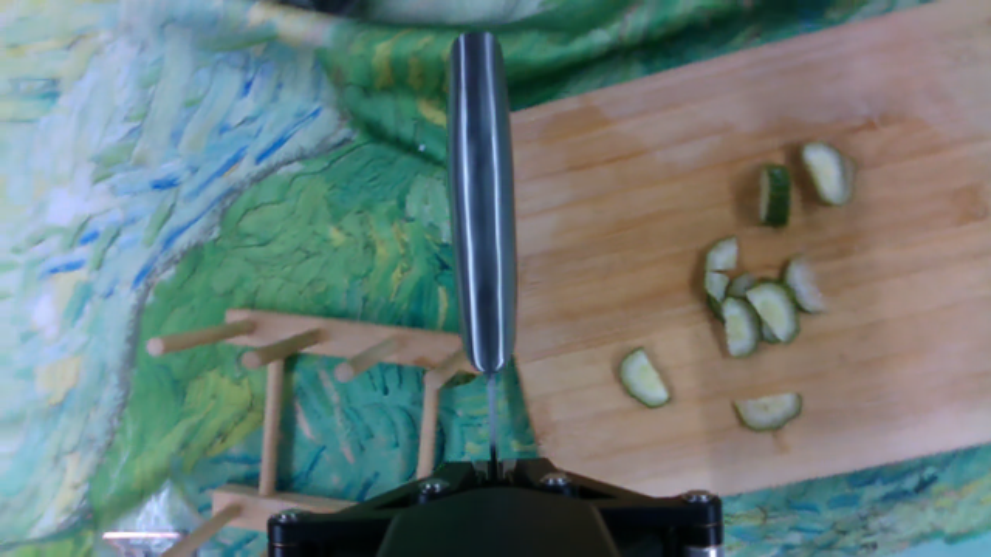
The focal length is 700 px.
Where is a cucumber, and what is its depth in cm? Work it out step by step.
Pixel: (641, 379)
Edge pixels: (626, 356), (658, 406)
Size in the image = sqrt((658 - 626)^2 + (406 - 356)^2) = 59 px
True size: about 3.4 cm
Distance from the camera = focal length * true size / size in the image = 700 * 3.4 / 59 = 40.3 cm
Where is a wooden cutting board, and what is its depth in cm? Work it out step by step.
Pixel: (641, 153)
Edge pixels: (751, 49), (760, 487)
Size in the image = sqrt((760 - 751)^2 + (487 - 49)^2) = 438 px
True size: about 24.0 cm
Distance from the camera = focal length * true size / size in the image = 700 * 24.0 / 438 = 38.4 cm
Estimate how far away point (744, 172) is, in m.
0.382
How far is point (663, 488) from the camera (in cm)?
40.1
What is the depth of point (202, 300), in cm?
45.0
